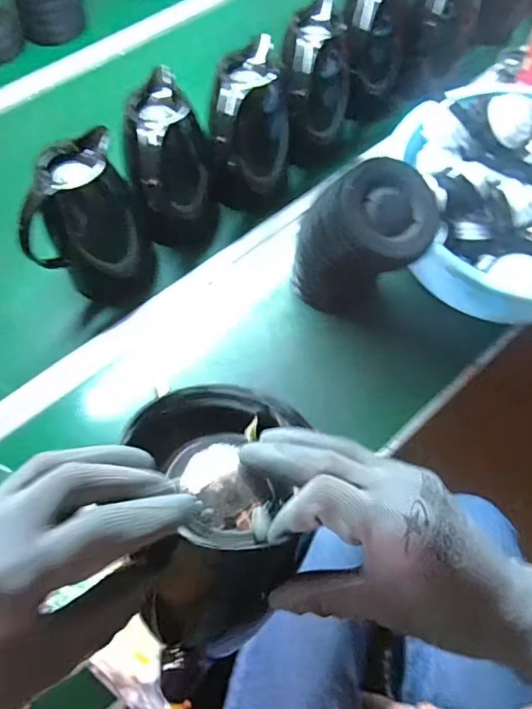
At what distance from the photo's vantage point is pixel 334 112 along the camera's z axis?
0.794 m

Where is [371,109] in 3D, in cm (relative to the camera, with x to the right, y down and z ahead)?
(19.2, -44.5, 91.4)

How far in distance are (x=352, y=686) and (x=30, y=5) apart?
1223 millimetres

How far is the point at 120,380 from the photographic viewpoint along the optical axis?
682 mm

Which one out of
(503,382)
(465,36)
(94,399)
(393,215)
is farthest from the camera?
(503,382)

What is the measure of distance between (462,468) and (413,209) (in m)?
0.943

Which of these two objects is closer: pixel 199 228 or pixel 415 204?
pixel 415 204

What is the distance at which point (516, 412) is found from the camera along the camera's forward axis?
120.7cm

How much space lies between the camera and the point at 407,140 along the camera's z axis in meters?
0.715

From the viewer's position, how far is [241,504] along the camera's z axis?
0.319 m

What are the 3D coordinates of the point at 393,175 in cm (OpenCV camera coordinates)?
(13.7, -19.3, 54.1)

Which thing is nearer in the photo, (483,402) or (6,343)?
(6,343)

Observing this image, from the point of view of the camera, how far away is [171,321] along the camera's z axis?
0.726 m

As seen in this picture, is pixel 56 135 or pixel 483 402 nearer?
pixel 56 135

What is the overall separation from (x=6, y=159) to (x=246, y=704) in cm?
83.2

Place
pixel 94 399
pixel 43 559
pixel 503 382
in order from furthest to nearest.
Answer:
1. pixel 503 382
2. pixel 94 399
3. pixel 43 559

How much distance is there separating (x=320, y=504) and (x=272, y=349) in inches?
17.44

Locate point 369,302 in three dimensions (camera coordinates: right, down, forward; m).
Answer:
(0.143, -0.072, 0.691)

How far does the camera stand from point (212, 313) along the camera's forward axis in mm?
734

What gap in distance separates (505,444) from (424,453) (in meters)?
0.194

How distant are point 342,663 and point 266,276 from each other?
0.494m

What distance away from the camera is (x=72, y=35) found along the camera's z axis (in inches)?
40.55

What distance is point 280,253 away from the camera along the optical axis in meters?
0.746
